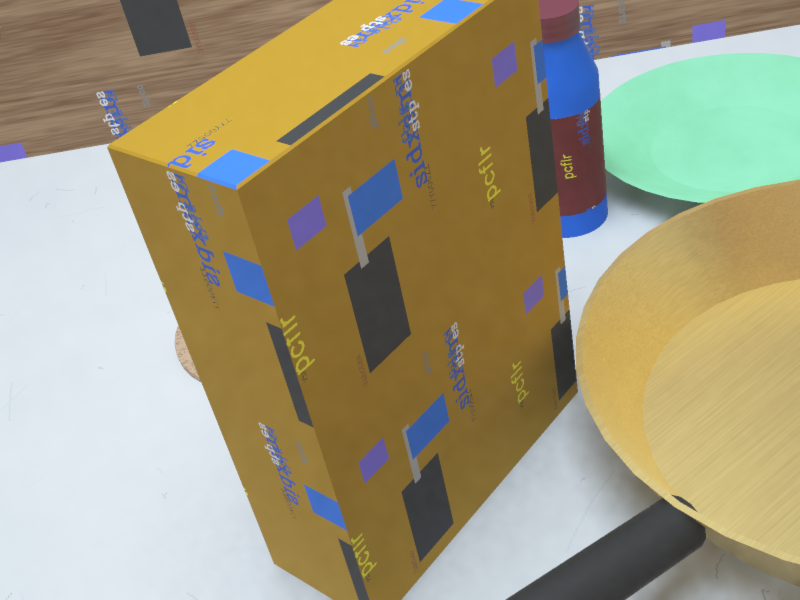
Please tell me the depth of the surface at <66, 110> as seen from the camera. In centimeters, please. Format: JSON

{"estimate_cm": 108.4}

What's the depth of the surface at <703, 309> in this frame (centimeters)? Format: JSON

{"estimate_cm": 52.4}

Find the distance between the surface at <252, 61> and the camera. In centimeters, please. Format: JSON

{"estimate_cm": 35.4}

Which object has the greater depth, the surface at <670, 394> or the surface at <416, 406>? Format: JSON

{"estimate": "surface at <670, 394>"}

